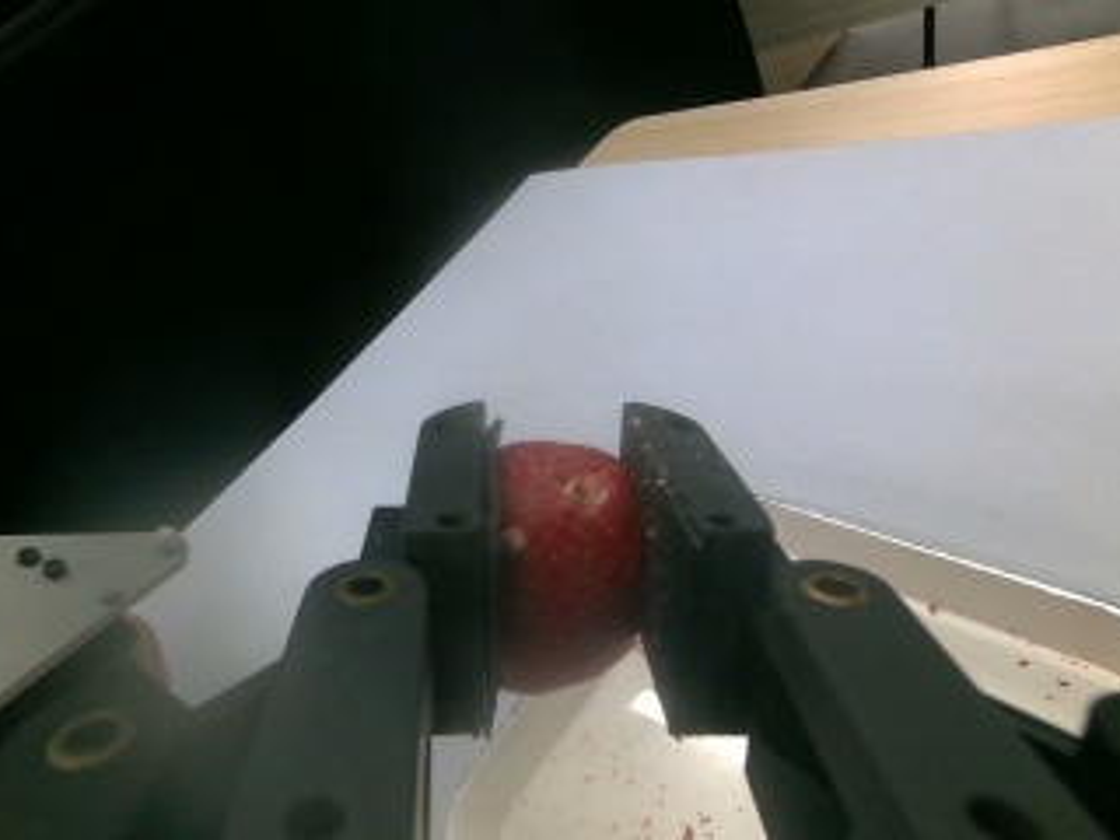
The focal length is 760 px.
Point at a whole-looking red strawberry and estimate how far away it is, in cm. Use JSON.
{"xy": [572, 516], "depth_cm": 8.5}
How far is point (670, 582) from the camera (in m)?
0.08
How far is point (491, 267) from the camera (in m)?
0.53
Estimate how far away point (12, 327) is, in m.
0.91
